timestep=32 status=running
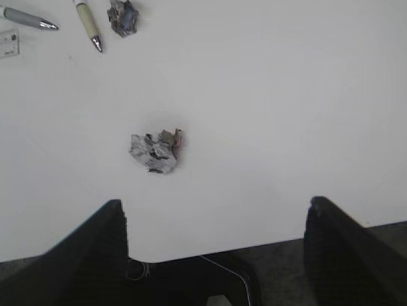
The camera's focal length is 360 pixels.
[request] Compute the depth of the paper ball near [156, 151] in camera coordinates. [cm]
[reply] 33.9
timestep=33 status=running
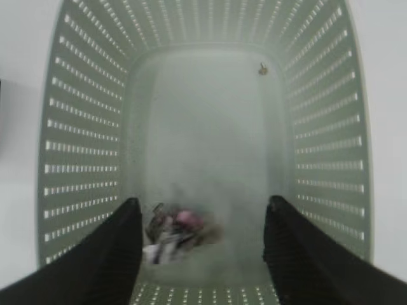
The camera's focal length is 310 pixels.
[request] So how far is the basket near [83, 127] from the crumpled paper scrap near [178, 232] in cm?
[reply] 9.5
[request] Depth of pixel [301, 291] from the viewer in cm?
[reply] 8.4
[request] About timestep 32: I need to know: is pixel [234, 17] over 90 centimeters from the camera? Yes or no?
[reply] no
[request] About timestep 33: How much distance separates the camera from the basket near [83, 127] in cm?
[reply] 19.1
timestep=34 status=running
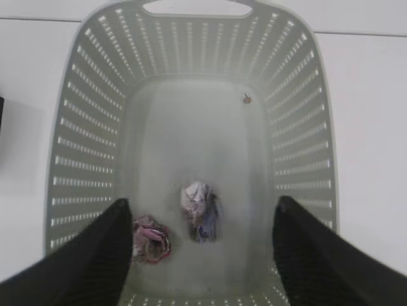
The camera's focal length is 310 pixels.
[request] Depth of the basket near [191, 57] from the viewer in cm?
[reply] 24.9
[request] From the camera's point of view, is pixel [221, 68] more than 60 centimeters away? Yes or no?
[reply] no
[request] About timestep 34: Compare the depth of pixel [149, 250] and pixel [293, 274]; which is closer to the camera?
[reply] pixel [293, 274]
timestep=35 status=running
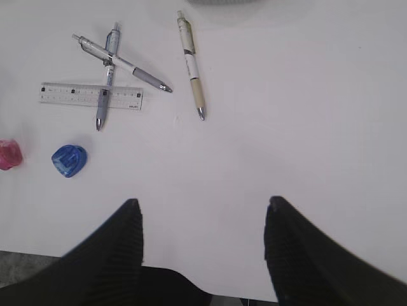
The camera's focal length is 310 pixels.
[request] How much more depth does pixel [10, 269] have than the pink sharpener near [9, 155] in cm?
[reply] 89.0
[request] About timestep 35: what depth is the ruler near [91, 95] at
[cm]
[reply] 43.0
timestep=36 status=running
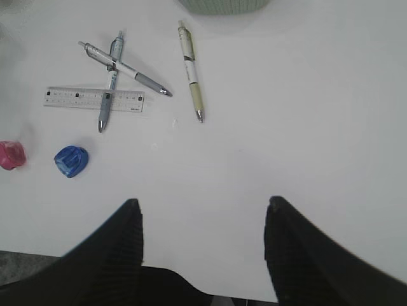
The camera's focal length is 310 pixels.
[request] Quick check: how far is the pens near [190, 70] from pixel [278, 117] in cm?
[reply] 13.4
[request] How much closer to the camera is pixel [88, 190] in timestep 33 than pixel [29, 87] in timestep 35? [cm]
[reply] 26.0
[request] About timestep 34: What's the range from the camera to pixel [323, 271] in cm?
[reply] 7.8
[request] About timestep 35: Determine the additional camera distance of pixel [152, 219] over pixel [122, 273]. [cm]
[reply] 31.2
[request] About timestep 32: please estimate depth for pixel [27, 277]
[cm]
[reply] 7.8
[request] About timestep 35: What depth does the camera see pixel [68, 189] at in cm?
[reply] 43.0
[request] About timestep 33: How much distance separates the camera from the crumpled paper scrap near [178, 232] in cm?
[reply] 21.7
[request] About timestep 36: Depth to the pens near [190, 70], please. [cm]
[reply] 42.5
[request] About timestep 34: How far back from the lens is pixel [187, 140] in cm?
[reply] 26.7
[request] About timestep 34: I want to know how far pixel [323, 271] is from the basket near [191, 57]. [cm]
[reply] 20.2
